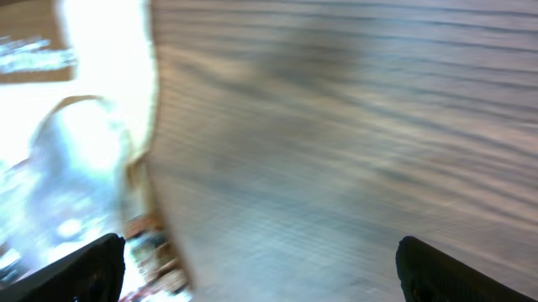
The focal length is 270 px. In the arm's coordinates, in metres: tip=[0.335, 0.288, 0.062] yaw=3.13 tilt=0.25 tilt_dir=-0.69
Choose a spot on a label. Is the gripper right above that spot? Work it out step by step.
Label: pixel (38, 59)
Going straight down, the gripper lands at: (290, 177)
Offset right in the picture ~ -0.153 m
Offset up in the picture ~ 0.066 m
Picture right, in the arm's axes = (cos(yaw), sin(yaw)) = (cos(3.13), sin(3.13)) = (-1.000, 0.012)
Picture up, in the arm's axes = (-sin(yaw), cos(yaw)) = (-0.012, -1.000)
Move = offset right * picture right + offset up * picture up = -0.153 * (-1.000, 0.012) + 0.066 * (-0.012, -1.000) = (0.152, -0.068) m
Target = tip + move = (0.335, 0.288) + (0.152, -0.068) = (0.487, 0.220) m
Distance to move = sqrt(0.152**2 + (-0.068)**2) = 0.167 m
Lined up (within 0.02 m)? 0.167 >= 0.02, so no
